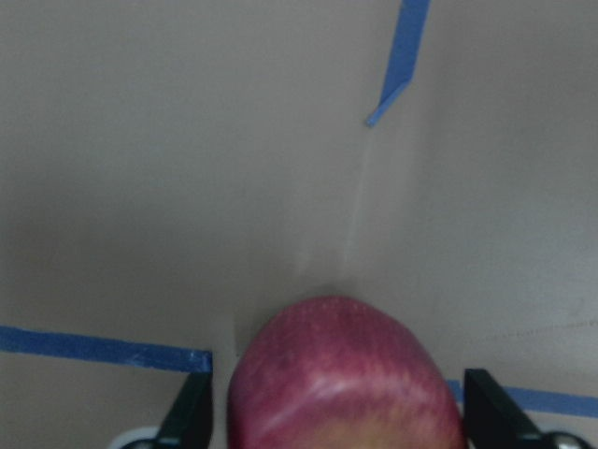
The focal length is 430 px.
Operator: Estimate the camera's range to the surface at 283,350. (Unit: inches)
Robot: The camera is 5.3 inches from the surface at 283,350.
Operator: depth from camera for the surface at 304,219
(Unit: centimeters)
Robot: I'd estimate 16.1 centimeters.
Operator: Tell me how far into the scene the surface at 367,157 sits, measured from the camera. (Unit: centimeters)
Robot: 15.8 centimeters, roughly.
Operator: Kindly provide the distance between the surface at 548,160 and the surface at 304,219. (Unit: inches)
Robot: Around 3.8 inches.
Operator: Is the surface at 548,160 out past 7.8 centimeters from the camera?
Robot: yes
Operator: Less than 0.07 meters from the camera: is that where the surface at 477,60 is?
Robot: no
